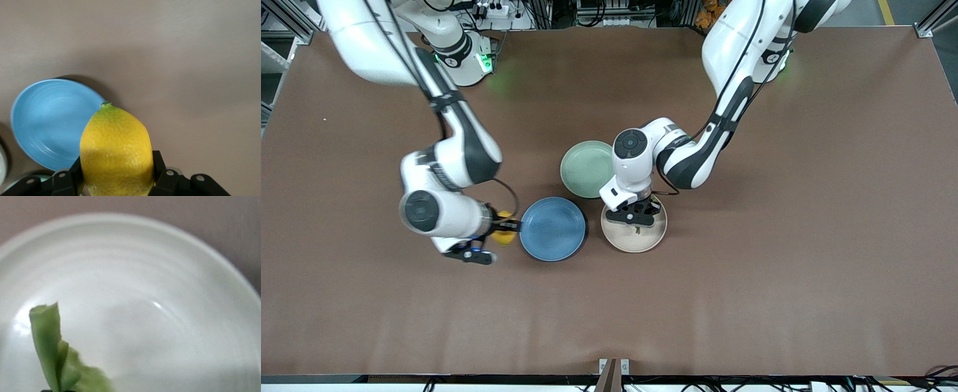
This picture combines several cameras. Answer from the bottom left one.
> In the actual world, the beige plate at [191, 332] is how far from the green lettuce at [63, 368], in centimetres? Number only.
8.8
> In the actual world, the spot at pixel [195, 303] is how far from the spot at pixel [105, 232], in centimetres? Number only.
6.7
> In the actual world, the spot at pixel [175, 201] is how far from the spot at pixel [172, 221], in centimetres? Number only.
1.2
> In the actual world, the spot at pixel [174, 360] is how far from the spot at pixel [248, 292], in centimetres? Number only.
5.7
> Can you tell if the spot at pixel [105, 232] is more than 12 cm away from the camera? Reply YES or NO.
YES.
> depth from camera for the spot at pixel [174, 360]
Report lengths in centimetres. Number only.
21.0
